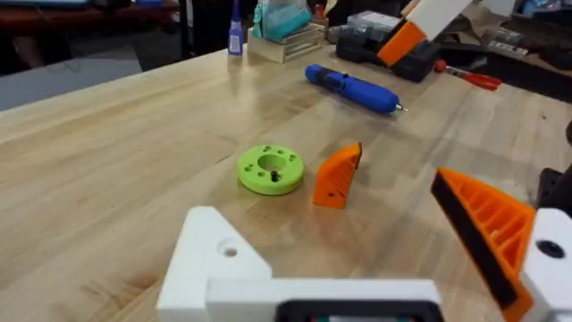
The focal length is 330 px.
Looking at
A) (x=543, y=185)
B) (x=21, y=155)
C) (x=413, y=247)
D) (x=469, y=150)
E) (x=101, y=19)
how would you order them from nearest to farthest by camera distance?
(x=413, y=247)
(x=21, y=155)
(x=543, y=185)
(x=469, y=150)
(x=101, y=19)

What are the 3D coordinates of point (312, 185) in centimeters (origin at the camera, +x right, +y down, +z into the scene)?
(3.9, 2.9, 43.6)

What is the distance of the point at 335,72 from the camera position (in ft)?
2.181

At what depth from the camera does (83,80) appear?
129.3 cm

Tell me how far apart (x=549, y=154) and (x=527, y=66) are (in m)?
1.252

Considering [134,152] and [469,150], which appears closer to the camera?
[134,152]

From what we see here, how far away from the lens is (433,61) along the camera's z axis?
0.832 metres

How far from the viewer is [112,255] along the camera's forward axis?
0.318 m

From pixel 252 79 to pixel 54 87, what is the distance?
0.979 meters

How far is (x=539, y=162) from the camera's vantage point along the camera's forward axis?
0.552 metres

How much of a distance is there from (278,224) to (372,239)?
0.109 m

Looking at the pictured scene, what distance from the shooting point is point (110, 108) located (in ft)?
1.740

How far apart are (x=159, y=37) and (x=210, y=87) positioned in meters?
2.477

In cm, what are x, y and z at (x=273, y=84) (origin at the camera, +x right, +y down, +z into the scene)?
(-2.0, -16.6, 67.8)

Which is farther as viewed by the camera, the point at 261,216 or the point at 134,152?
the point at 134,152

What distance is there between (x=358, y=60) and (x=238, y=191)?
57.3 cm

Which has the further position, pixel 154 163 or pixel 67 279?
pixel 154 163

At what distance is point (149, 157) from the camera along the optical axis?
1.457 feet

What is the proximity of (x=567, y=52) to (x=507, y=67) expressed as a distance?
26.7cm

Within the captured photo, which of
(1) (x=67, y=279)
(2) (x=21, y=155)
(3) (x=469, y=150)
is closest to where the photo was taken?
(1) (x=67, y=279)

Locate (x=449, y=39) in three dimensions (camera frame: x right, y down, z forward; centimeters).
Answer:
(66.3, -49.8, 130.1)

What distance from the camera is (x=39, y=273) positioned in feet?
0.969

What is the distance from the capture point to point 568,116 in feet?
2.378
